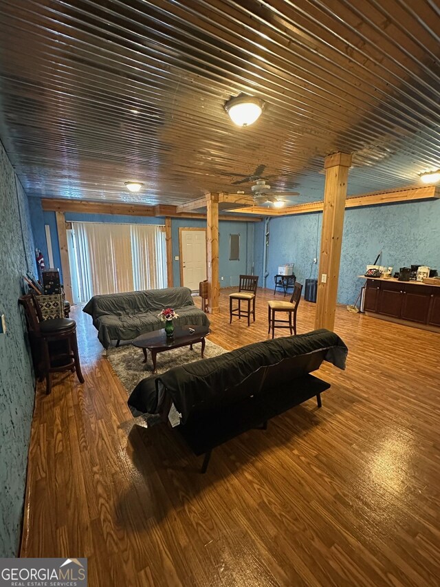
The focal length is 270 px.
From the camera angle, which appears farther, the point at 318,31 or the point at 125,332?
the point at 125,332

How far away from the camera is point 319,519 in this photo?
5.23ft

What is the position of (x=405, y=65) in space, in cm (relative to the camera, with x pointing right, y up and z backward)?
(118, 145, -170)

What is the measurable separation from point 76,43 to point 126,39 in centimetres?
28

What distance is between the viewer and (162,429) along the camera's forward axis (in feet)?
7.79

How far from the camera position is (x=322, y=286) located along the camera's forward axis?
11.8 ft

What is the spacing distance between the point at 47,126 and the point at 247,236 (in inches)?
304

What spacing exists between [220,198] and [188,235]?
289 centimetres

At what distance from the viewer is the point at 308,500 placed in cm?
171

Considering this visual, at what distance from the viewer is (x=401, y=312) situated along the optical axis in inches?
217

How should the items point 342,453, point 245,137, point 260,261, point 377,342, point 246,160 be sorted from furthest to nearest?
point 260,261 → point 377,342 → point 246,160 → point 245,137 → point 342,453

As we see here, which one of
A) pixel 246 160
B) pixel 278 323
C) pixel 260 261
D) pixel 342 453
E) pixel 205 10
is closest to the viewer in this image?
pixel 205 10

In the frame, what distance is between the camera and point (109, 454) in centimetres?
210

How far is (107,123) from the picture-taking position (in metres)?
2.50

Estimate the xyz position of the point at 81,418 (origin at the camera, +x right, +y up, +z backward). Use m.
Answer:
(-1.31, -1.19, -2.53)

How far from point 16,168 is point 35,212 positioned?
2.71m

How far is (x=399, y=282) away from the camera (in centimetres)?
545

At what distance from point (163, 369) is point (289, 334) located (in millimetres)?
2429

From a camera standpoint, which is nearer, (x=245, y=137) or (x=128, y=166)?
(x=245, y=137)

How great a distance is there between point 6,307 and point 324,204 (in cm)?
356

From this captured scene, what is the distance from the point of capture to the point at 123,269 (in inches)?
297

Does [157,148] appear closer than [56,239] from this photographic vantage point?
Yes

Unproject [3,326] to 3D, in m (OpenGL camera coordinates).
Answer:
(-1.44, -0.22, -1.77)
